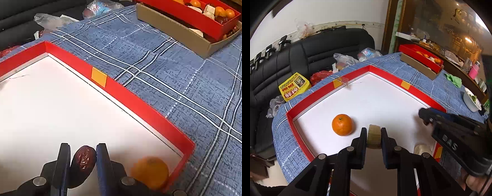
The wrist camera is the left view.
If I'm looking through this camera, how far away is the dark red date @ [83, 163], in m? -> 0.106 m.
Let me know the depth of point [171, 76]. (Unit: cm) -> 25.3 cm.
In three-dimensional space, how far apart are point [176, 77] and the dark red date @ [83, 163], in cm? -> 19.8 cm.
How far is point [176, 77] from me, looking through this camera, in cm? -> 25.3 cm.
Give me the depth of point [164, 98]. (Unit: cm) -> 22.6 cm.
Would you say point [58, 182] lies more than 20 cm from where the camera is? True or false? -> False.
